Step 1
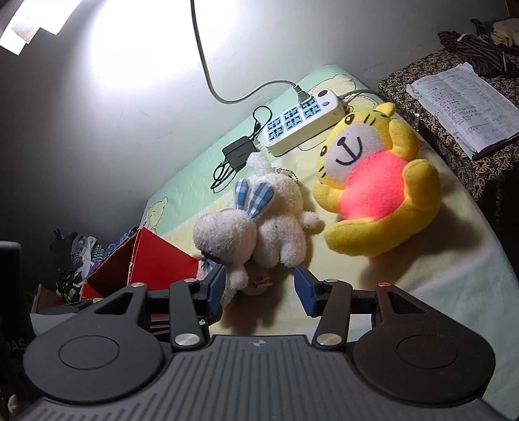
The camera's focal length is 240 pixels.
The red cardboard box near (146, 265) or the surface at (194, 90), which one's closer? The red cardboard box near (146, 265).
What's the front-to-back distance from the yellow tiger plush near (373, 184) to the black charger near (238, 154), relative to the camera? 11.5 inches.
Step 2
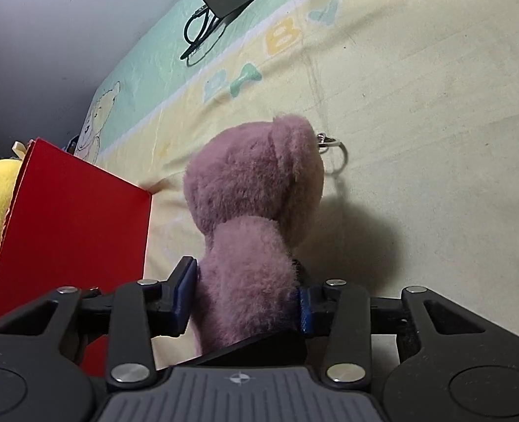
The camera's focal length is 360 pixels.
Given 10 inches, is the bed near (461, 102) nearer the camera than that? Yes.
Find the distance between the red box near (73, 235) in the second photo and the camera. 11.0 inches.
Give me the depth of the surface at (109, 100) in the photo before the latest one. 22.5 inches.
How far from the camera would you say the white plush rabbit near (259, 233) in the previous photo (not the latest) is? 11.9 inches.
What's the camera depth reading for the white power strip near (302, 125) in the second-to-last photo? 16.4 inches.
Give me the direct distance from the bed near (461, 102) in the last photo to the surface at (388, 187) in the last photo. 2.4 inches.
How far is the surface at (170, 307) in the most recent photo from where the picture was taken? 3.9 inches.
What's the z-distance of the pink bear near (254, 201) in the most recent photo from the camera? 5.3 inches.
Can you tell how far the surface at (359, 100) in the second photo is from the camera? 8.4 inches.
